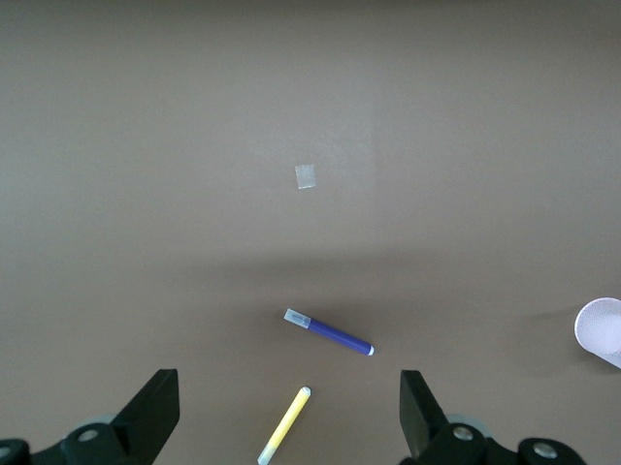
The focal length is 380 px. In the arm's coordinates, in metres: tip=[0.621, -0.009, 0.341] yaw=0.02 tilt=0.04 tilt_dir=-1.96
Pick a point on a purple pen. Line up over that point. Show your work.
Purple pen: at (292, 315)
Where the gripper would land: (310, 249)
Error right in the image ~ -0.027 m
Error up in the image ~ -0.090 m
Image right, in the arm's axes = (cos(yaw), sin(yaw)) = (cos(0.02), sin(0.02)) = (1.000, 0.020)
Image up, in the arm's axes = (-sin(yaw), cos(yaw)) = (-0.020, 1.000)
Move = error right * image right + error up * image up = -0.027 * (1.000, 0.020) + (-0.090) * (-0.020, 1.000) = (-0.025, -0.091) m
Target = tip + move = (0.621, -0.009) + (-0.025, -0.091) = (0.596, -0.100) m
Distance to move = sqrt((-0.025)**2 + (-0.091)**2) = 0.094 m
Already lined up (within 0.02 m)? 0.094 >= 0.02, so no
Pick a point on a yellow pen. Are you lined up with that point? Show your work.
Yellow pen: at (303, 396)
Where the gripper would land: (310, 249)
Error right in the image ~ -0.015 m
Error up in the image ~ -0.205 m
Image right, in the arm's axes = (cos(yaw), sin(yaw)) = (cos(0.02), sin(0.02)) = (1.000, 0.020)
Image up, in the arm's axes = (-sin(yaw), cos(yaw)) = (-0.020, 1.000)
Move = error right * image right + error up * image up = -0.015 * (1.000, 0.020) + (-0.205) * (-0.020, 1.000) = (-0.011, -0.205) m
Target = tip + move = (0.621, -0.009) + (-0.011, -0.205) = (0.610, -0.214) m
Distance to move = sqrt((-0.011)**2 + (-0.205)**2) = 0.205 m
Lined up (within 0.02 m)? 0.205 >= 0.02, so no
